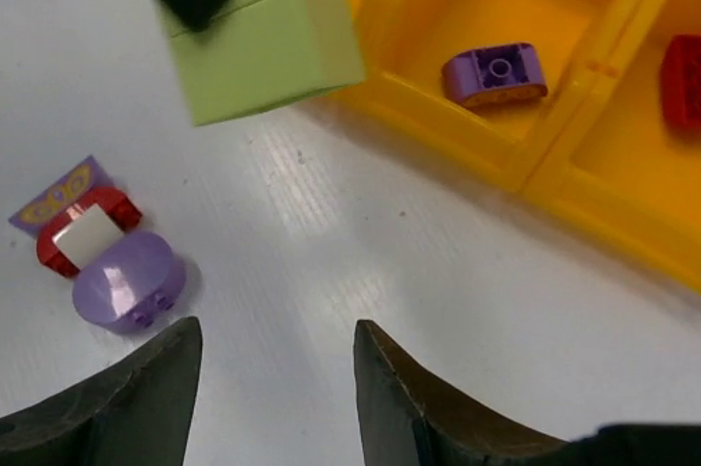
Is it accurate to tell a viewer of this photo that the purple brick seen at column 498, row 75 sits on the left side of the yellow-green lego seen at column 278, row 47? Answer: no
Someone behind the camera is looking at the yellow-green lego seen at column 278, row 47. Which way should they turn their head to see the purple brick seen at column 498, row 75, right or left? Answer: right
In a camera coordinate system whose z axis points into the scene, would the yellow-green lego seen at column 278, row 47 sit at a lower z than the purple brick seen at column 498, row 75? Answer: yes
